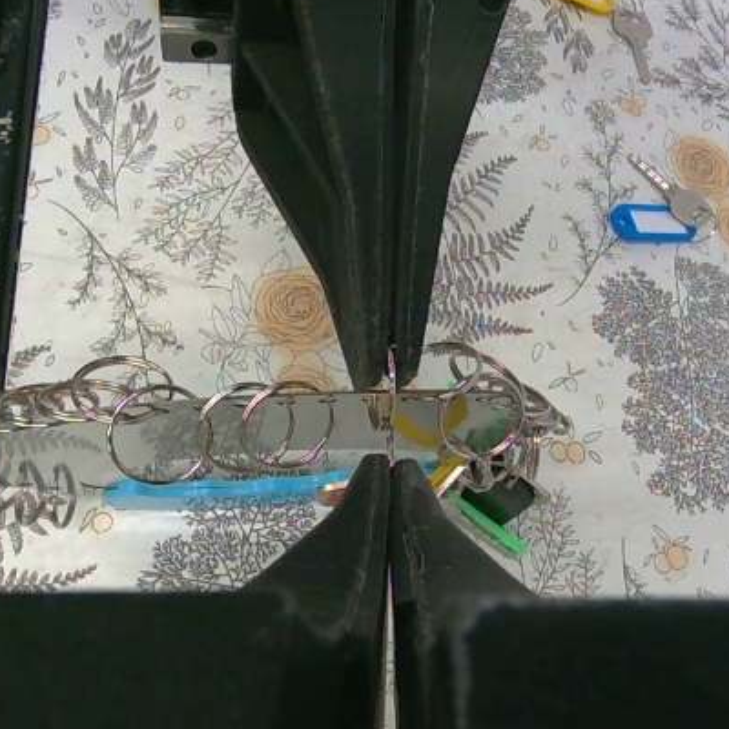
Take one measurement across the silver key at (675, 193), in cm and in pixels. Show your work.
Physical span ≈ 5.0 cm
Opposite edges: (637, 155), (705, 223)
Span in the image = √((705 − 637)² + (223 − 155)²) = 96 px
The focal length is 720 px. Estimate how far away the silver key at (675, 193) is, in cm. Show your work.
Depth = focal length × physical span ÷ span in the image = 720 × 5.0 ÷ 96 = 37.5 cm
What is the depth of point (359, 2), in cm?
12.1
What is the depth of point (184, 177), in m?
0.314
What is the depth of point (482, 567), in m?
0.089
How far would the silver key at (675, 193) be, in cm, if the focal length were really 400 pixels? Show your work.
Depth = focal length × physical span ÷ span in the image = 400 × 5.0 ÷ 96 = 20.8 cm
